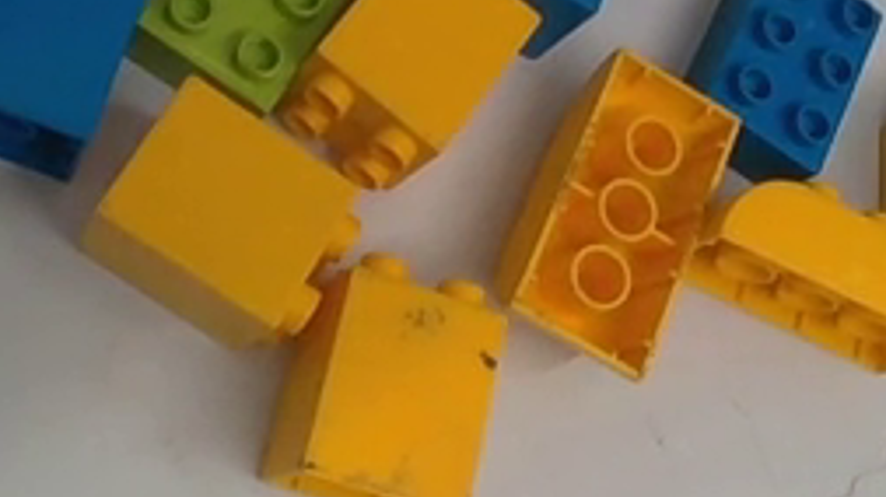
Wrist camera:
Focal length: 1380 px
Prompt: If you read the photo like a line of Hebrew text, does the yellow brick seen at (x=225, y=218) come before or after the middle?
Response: after

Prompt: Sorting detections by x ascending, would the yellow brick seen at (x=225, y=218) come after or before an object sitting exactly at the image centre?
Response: before

